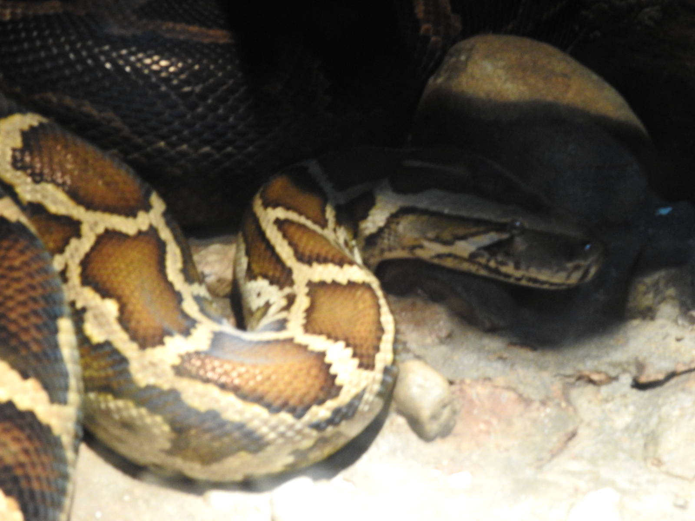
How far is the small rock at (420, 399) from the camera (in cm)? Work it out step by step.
Endpoints: (424, 362), (424, 440)
Physical size ≈ 4.3 cm
Size in the image = 440 - 362 = 78 px
Focal length ≈ 2100 px
Distance from the camera = focal length · physical size / size in the image = 2100 · 4.3 / 78 = 115.8 cm
